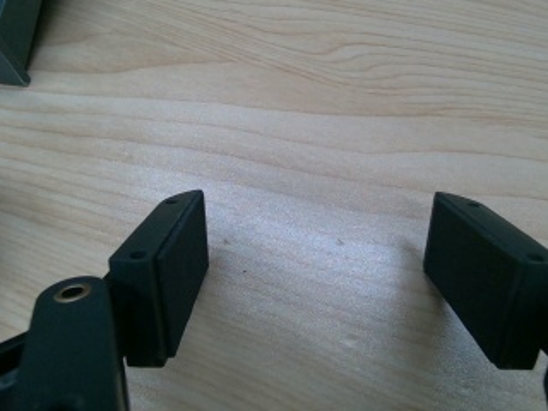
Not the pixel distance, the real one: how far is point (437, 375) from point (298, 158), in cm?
roughly 7.5 centimetres
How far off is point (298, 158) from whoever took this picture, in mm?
The depth is 124 millimetres.
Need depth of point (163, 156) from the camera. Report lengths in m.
Estimated at 0.126 metres.
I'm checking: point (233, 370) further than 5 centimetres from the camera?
yes
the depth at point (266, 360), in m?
Around 0.095 metres.
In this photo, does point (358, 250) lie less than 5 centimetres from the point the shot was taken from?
no
